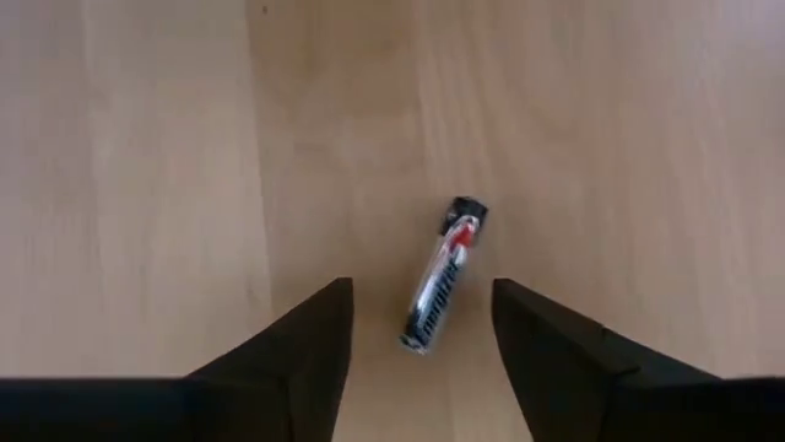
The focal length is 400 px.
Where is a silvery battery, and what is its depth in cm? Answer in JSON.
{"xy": [464, 219], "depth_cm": 11.3}
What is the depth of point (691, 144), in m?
0.119
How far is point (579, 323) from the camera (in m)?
0.075
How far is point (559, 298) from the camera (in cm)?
11.5
